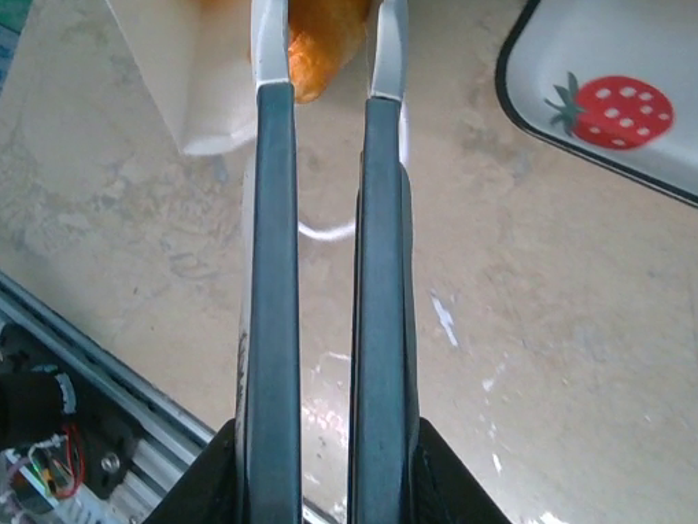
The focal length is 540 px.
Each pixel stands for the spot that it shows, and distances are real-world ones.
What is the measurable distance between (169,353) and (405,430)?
37.8 centimetres

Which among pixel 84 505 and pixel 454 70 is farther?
pixel 84 505

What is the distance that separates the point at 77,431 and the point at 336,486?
24.0cm

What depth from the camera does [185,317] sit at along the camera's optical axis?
418 millimetres

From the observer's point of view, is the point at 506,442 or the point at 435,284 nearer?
the point at 506,442

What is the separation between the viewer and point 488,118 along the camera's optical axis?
336 mm

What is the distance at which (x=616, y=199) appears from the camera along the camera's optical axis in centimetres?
30.3

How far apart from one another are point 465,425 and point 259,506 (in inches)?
10.90

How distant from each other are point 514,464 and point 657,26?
0.255m

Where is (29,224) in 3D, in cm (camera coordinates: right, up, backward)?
(-31.5, 3.7, -51.1)

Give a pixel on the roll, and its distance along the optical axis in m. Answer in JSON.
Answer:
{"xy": [318, 40], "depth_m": 0.179}

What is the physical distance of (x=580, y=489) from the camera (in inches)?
11.61

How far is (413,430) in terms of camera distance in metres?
0.080

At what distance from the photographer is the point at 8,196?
52.9 centimetres

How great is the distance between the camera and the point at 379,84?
0.329 feet

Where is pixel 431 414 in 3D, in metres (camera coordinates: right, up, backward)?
(0.050, -0.094, -0.332)

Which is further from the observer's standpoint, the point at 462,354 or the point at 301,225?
the point at 301,225

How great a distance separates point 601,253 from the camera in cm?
30.3
